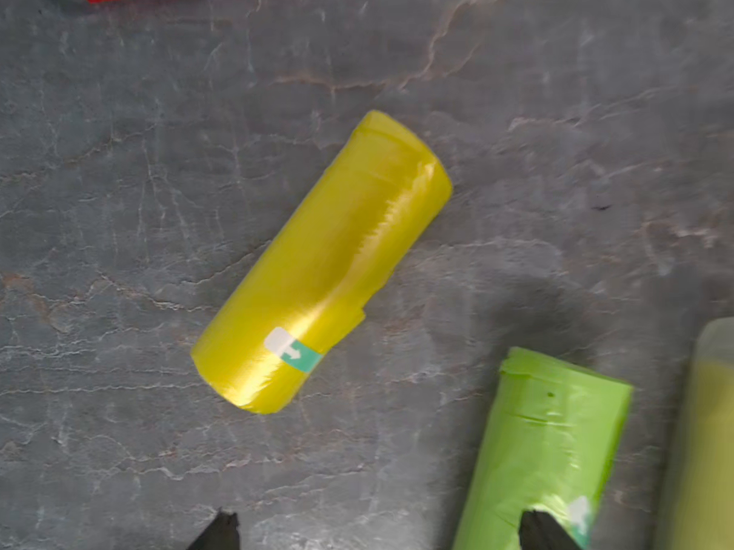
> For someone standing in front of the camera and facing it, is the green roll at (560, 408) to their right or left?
left
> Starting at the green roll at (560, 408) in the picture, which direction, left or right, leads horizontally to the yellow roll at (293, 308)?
left
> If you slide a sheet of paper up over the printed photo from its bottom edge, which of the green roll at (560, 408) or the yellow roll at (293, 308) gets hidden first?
the green roll
